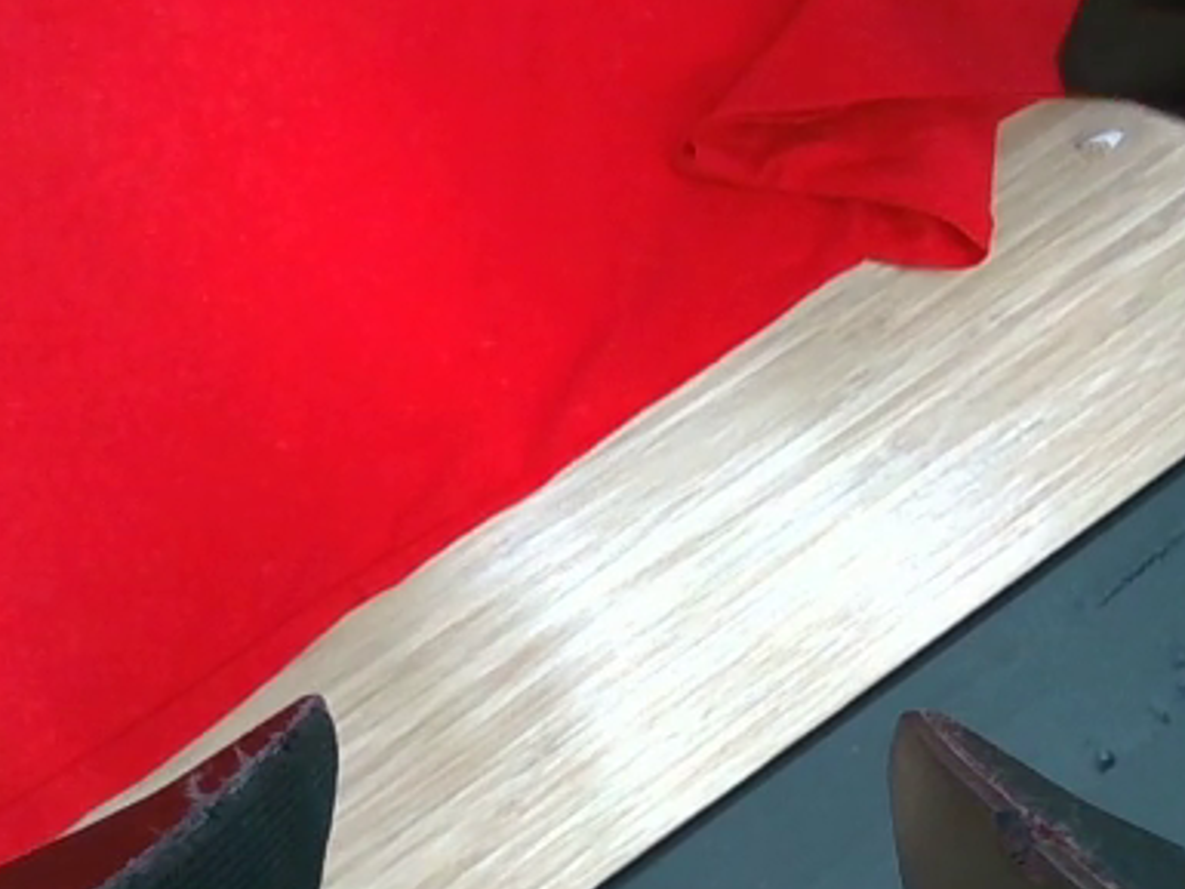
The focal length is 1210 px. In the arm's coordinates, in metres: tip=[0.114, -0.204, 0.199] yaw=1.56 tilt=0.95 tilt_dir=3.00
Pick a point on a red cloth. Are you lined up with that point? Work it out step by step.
Red cloth: pixel (170, 229)
Where the gripper would land, going straight down: (508, 696)
Error right in the picture ≈ -0.090 m
Error up in the picture ≈ 0.124 m
Picture right, in the arm's axes = (cos(yaw), sin(yaw)) = (cos(1.56), sin(1.56)) = (0.011, 1.000)
Picture up, in the arm's axes = (-sin(yaw), cos(yaw)) = (-1.000, 0.011)
Move = error right · picture right + error up · picture up = -0.090 · (0.011, 1.000) + 0.124 · (-1.000, 0.011) = (-0.125, -0.089) m
Goal = tip + move = (0.114, -0.204) + (-0.125, -0.089) = (-0.011, -0.293) m
Distance to move = √((-0.125)² + (-0.089)²) = 0.153 m
Lined up (within 0.02 m)? 0.153 ≥ 0.02, so no
